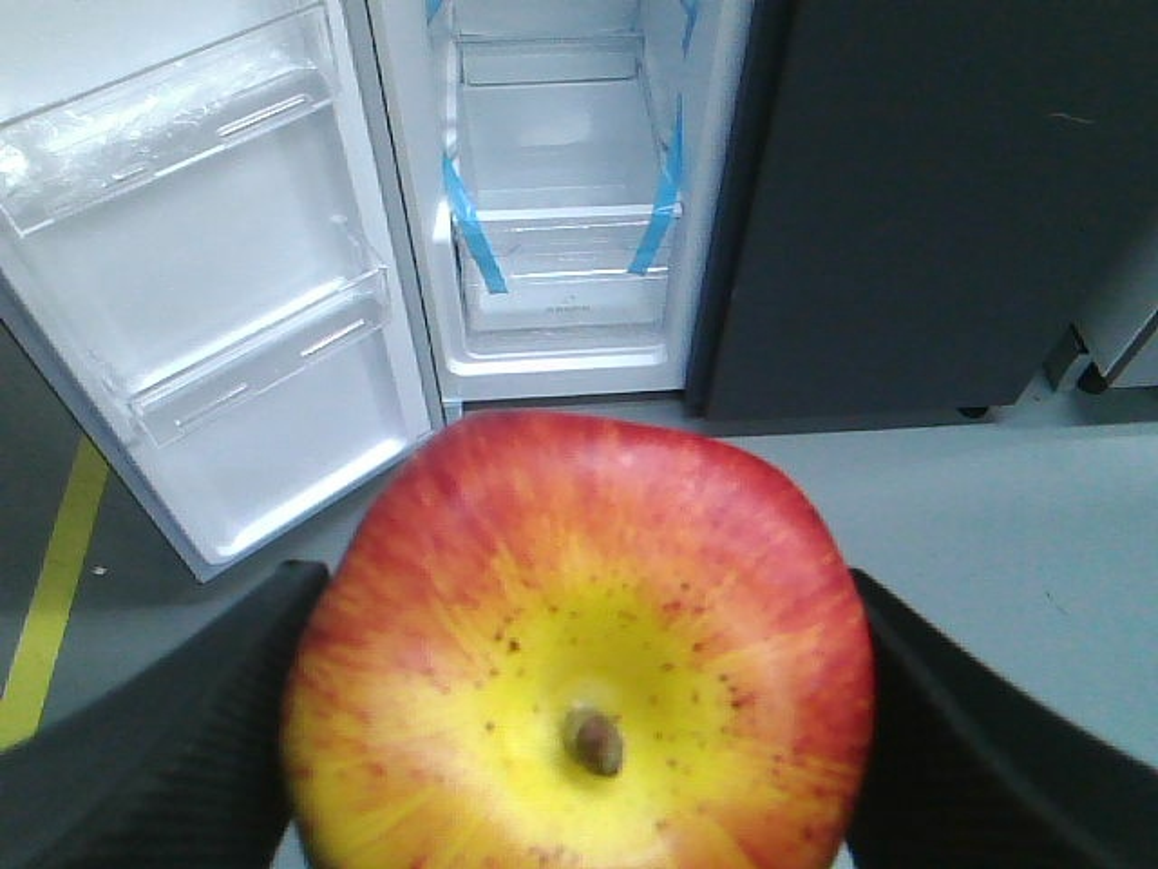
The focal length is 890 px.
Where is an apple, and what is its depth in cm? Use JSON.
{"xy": [579, 645], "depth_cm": 8.9}
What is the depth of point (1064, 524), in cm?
125.3
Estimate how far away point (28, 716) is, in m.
1.108
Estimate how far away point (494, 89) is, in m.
1.336
